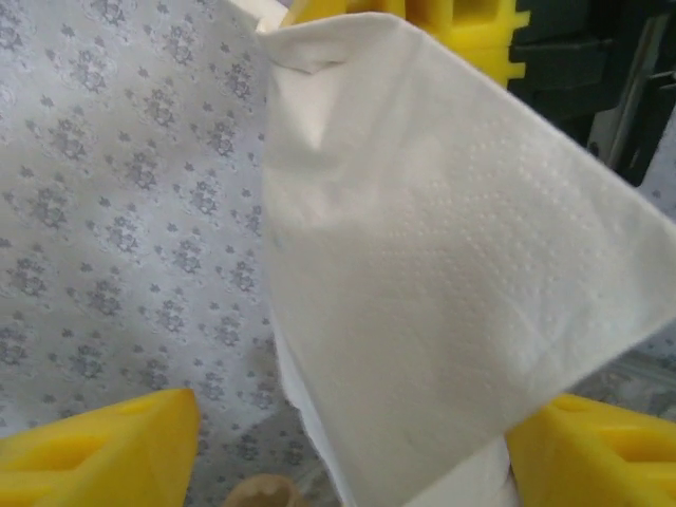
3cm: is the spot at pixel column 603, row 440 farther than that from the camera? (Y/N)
Y.

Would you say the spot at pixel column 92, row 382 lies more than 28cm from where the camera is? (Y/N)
Y.

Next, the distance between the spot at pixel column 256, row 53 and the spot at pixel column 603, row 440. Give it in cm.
I get 64.1cm.

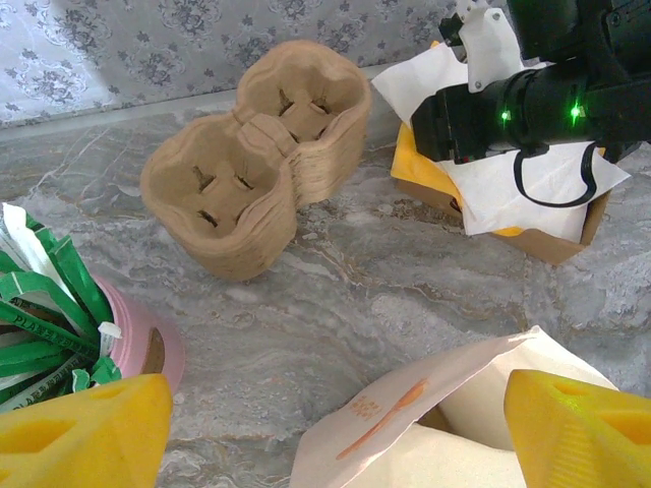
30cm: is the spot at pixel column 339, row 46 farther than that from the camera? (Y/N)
Y.

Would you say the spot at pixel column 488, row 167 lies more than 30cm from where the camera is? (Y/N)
Y.

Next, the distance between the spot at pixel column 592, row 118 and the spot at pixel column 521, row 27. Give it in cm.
I get 7.5cm.

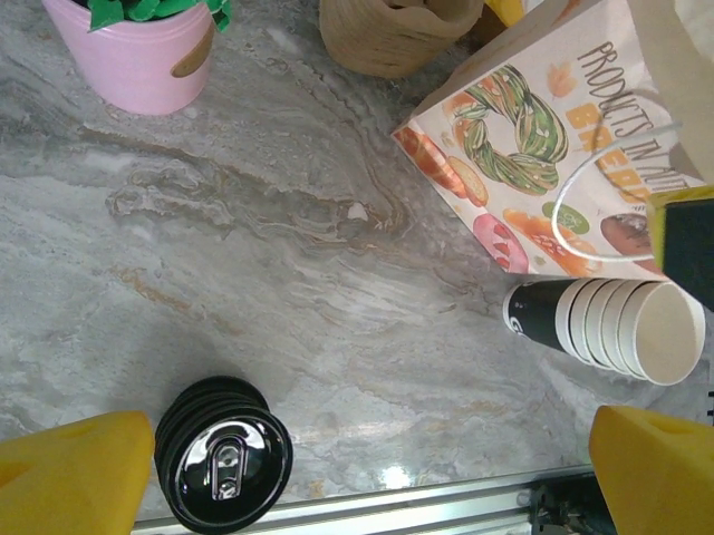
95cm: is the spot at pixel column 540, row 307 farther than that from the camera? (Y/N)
N.

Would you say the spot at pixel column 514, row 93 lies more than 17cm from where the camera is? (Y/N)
Y.

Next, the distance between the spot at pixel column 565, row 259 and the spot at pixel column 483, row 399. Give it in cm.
I get 19.4cm.

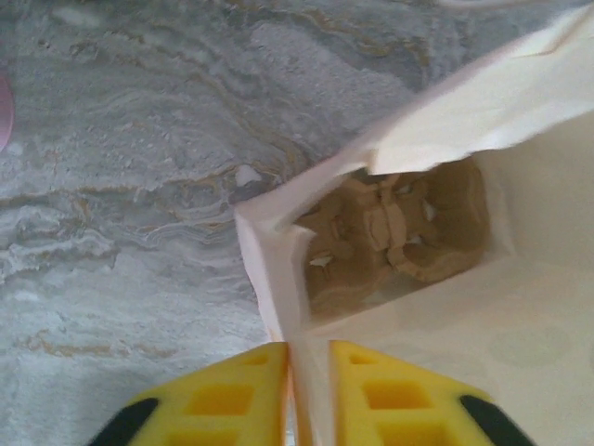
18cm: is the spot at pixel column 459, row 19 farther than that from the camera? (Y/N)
Y.

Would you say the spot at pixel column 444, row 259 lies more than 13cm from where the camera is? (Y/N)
Y.

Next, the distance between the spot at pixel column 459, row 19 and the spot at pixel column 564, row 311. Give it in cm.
I get 28.1cm.

